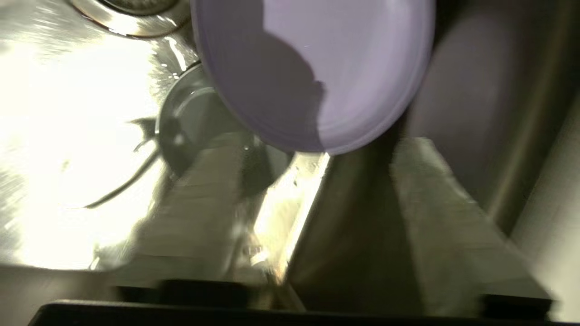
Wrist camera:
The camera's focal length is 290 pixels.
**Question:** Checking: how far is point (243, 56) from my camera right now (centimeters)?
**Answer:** 21.1

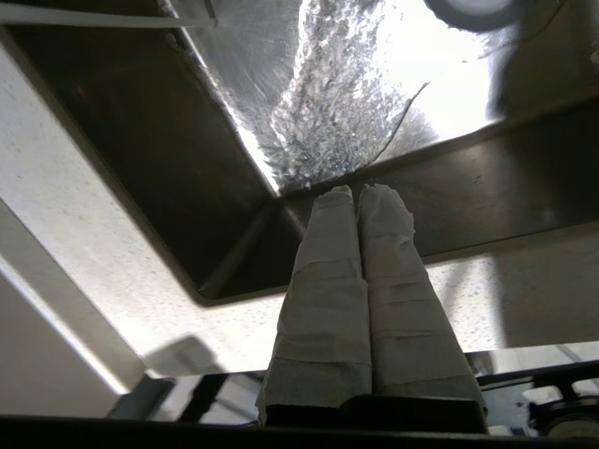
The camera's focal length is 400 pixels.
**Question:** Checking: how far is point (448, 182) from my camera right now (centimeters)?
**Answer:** 39.7

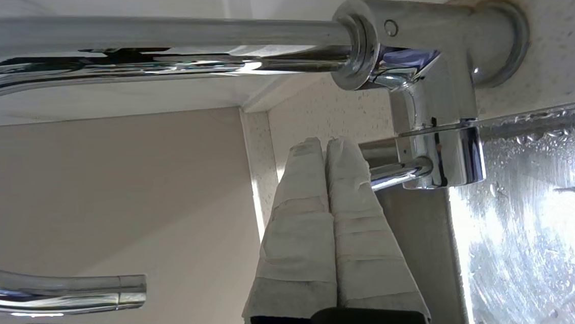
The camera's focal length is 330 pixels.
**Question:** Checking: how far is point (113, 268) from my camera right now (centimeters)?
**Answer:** 48.6

